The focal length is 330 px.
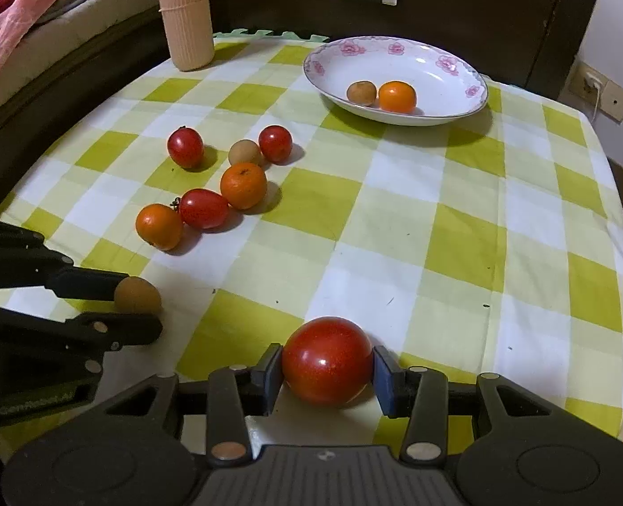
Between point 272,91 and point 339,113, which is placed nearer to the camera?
point 339,113

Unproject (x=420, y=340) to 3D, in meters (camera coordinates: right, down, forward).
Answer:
(0.061, 0.048, 0.173)

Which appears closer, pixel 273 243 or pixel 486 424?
pixel 486 424

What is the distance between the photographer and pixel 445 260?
0.201 m

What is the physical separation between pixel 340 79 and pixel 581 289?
0.295m

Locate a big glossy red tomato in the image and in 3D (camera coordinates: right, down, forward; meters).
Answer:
(326, 360), at (0.006, 0.041, 0.121)

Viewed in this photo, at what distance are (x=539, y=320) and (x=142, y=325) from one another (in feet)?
0.772

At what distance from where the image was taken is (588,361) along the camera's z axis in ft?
0.496

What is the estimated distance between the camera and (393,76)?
32.1 cm

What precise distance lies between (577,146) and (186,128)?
0.393 m

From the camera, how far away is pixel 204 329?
180mm

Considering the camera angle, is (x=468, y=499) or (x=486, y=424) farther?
(x=486, y=424)

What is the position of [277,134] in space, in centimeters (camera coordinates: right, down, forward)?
(-2.6, -9.1, 24.1)

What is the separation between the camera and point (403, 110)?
0.857ft

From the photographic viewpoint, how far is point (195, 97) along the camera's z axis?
0.319 meters

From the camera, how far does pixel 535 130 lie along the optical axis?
280mm

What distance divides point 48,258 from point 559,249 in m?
0.334

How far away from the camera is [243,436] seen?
61 mm
